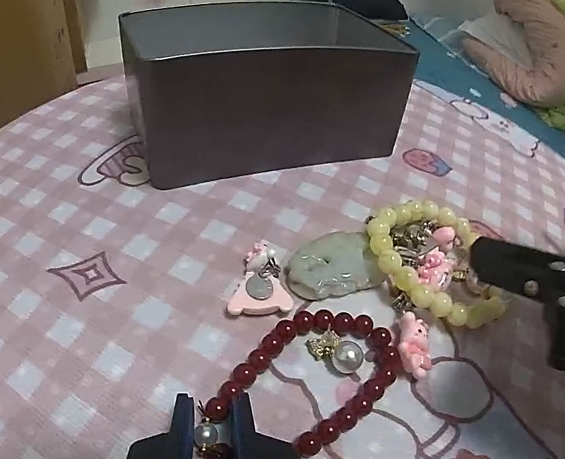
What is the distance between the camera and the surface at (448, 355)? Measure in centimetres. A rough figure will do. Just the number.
15
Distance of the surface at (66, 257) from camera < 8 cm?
No.
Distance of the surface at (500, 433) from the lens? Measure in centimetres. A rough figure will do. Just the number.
13
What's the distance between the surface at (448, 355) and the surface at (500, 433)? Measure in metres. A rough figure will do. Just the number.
0.04
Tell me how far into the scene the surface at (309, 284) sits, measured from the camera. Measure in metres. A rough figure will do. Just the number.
0.16
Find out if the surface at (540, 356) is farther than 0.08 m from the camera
Yes.
